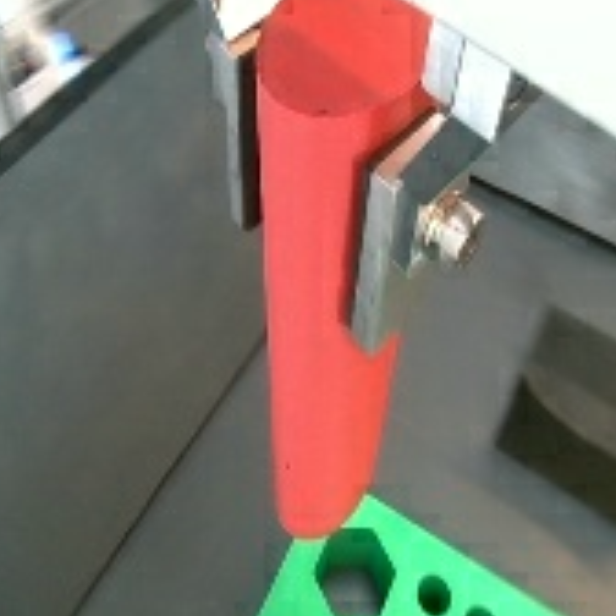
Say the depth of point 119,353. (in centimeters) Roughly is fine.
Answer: Looks like 44 centimeters.
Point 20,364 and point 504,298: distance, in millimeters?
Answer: Somewhere around 429 millimeters.
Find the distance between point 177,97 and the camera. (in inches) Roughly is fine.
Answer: Roughly 19 inches from the viewpoint.
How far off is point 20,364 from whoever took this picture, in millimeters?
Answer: It's 393 millimeters away.
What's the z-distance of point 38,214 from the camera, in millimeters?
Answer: 412 millimeters from the camera.
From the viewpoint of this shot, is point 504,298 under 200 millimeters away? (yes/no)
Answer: no
